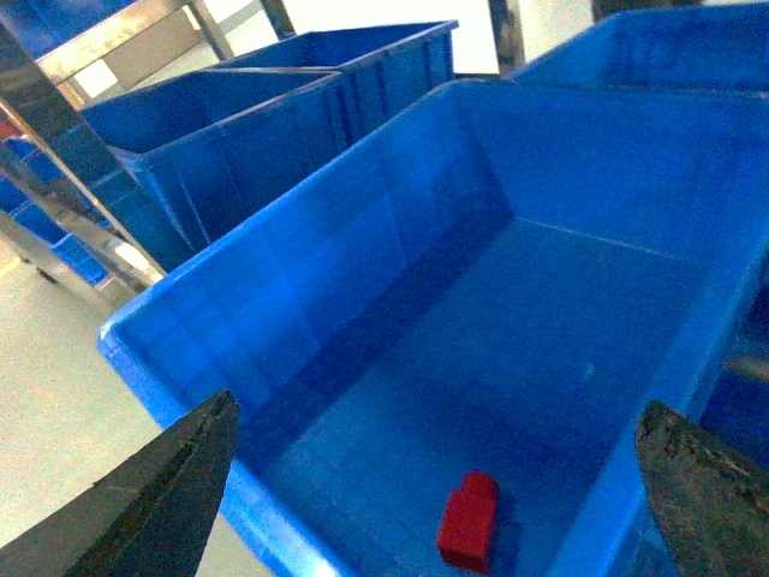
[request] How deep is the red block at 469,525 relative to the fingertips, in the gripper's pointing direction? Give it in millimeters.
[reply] 118
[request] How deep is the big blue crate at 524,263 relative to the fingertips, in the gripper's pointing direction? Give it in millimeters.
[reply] 387
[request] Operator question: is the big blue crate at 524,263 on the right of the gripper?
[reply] Yes
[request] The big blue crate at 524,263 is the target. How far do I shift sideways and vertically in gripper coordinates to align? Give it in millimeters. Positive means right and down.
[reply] 126, 151
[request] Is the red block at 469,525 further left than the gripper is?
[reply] No
